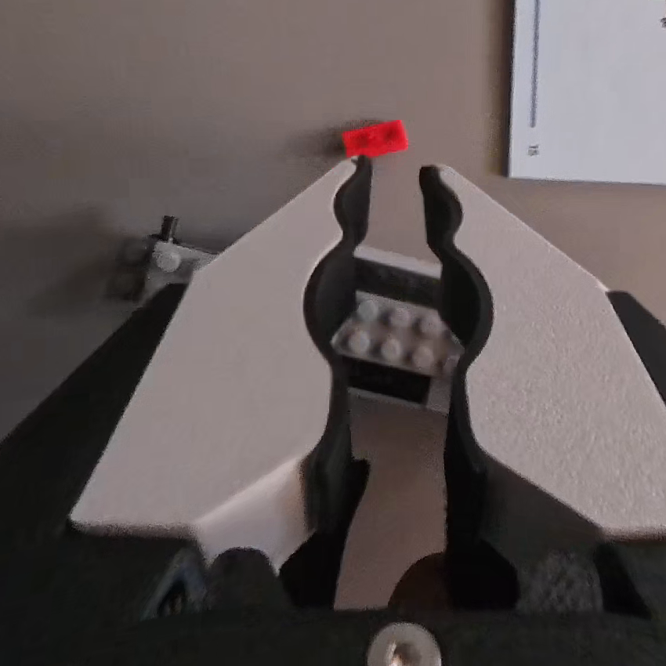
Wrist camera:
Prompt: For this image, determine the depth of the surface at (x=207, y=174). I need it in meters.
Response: 0.166

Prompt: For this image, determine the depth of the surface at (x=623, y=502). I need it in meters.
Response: 0.068

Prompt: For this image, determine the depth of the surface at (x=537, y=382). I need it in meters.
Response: 0.080

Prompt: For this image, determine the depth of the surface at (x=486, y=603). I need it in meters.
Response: 0.181

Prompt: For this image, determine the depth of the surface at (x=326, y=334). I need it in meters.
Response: 0.108

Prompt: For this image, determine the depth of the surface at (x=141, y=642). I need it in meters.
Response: 0.058

